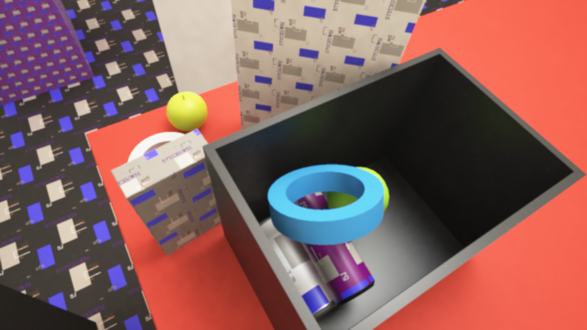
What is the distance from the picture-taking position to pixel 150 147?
1.801 feet

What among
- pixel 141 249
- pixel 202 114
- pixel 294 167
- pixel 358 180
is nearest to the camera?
pixel 358 180

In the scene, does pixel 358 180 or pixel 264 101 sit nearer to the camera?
pixel 358 180

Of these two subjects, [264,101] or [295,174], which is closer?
[295,174]

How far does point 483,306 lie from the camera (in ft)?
1.573

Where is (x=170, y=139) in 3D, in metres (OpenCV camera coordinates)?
(-0.193, -0.040, 0.557)

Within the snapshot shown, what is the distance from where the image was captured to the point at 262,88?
18.47 inches

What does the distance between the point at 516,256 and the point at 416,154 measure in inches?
8.24

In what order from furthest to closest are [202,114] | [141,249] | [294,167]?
1. [202,114]
2. [141,249]
3. [294,167]

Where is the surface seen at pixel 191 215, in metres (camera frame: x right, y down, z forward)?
(-0.127, 0.063, 0.442)

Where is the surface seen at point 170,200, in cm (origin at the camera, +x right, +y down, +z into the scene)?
(-13.4, 3.9, 38.8)

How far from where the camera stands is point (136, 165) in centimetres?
35.6

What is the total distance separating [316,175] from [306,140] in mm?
46

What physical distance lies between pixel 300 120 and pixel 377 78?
0.098 metres

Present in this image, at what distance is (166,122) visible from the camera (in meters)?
0.604

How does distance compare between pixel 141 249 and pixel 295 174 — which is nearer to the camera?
pixel 295 174

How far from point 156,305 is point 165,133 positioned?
0.255 meters

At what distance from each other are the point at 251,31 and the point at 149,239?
31.2 cm

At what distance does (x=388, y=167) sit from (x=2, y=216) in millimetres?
1572

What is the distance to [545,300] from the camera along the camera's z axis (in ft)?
1.607

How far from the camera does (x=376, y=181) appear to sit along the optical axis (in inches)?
13.61

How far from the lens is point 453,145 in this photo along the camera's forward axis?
45.5 centimetres

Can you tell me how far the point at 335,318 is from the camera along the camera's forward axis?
45.5 cm
